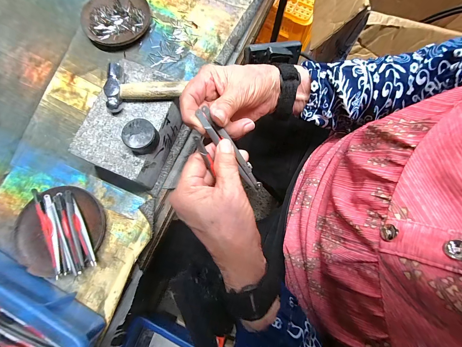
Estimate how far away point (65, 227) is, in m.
0.27
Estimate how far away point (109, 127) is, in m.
0.27
